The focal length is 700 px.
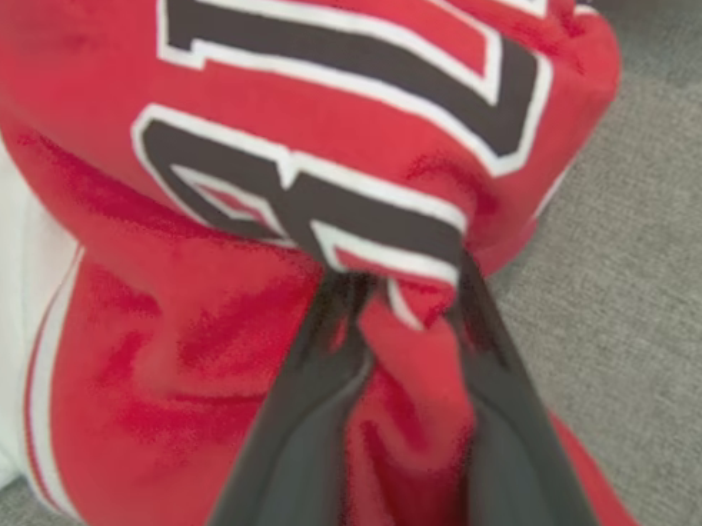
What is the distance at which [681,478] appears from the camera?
0.471ft

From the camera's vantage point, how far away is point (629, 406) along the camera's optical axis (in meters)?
0.148

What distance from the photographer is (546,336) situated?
15.4cm

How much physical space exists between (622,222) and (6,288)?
142 mm

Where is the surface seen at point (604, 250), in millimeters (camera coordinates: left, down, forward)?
(-58, -3, 158)

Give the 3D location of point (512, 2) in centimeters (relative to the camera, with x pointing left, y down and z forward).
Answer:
(-2.4, -3.9, 10.1)

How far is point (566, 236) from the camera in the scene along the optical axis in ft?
0.525

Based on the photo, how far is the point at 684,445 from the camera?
0.145m

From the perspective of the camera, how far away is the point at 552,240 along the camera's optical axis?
0.160 m

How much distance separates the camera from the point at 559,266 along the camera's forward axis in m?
0.158

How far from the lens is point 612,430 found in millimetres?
147

